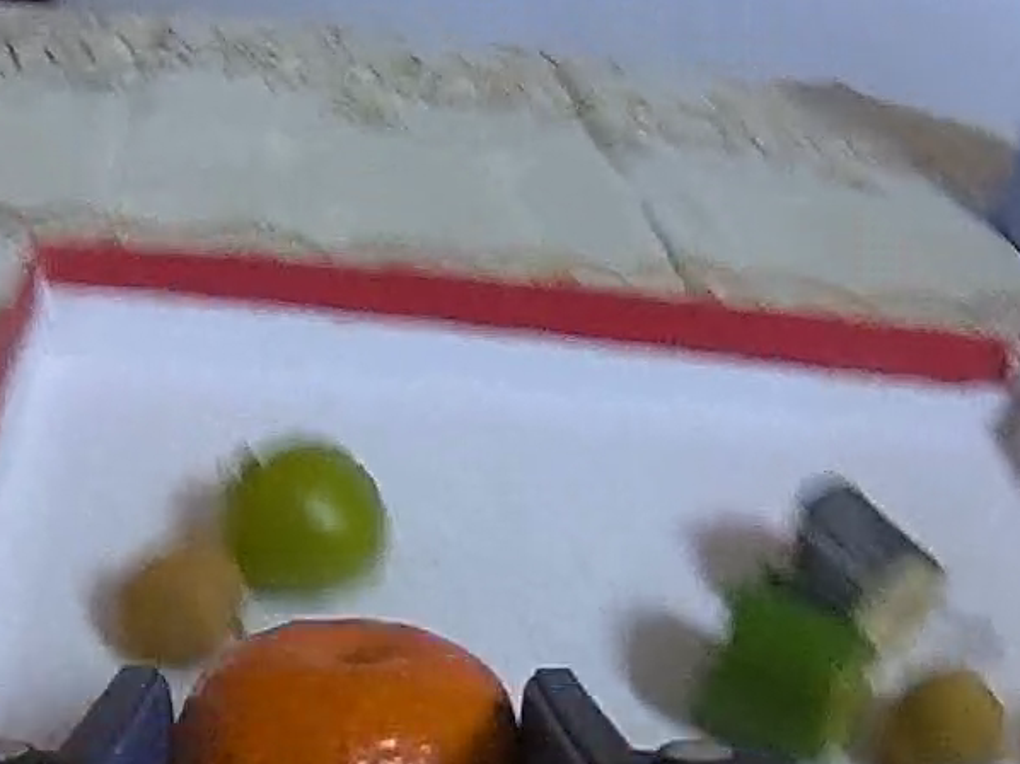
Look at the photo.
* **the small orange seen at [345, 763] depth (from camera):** 0.130 m.
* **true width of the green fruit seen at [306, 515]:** 0.035 m.
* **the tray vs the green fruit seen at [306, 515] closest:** The green fruit.
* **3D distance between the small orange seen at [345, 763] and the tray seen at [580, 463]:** 0.222 m.
